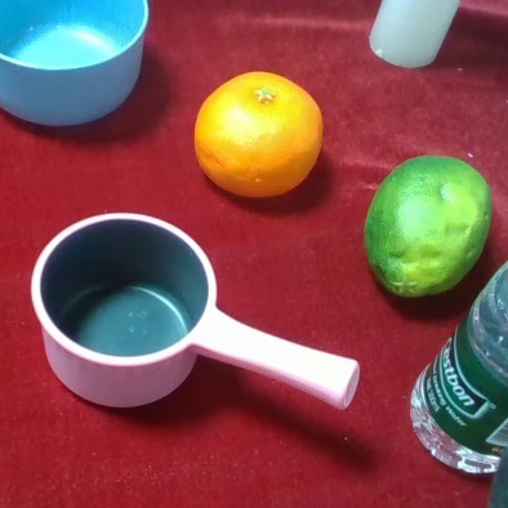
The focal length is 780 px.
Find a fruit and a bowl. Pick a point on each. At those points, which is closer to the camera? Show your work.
Fruit: at (259, 133), depth ≈ 44.6 cm
Bowl: at (54, 53), depth ≈ 54.4 cm
Compare the depths: 44.6 < 54.4
Closer to the camera: fruit
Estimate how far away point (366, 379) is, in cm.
42.1
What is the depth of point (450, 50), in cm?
57.1
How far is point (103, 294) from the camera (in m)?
0.438
